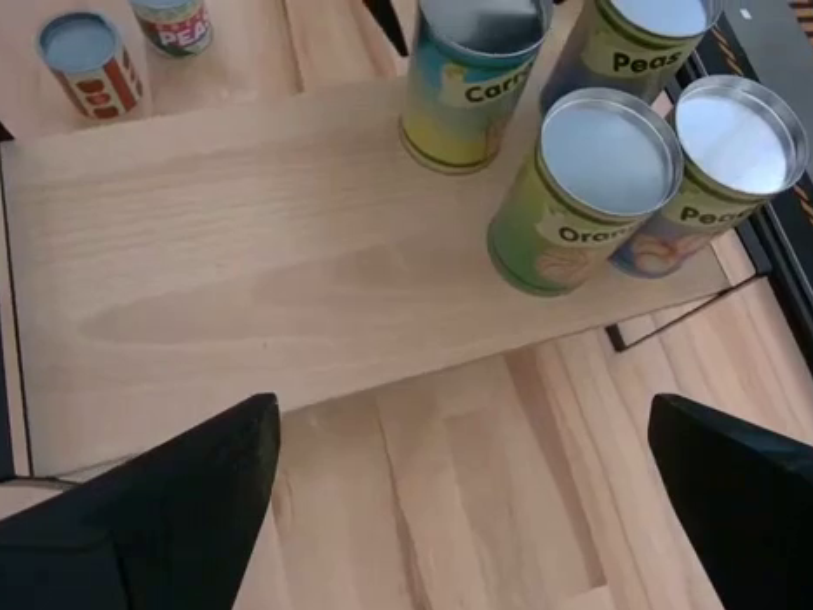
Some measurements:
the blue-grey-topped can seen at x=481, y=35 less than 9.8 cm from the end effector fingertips No
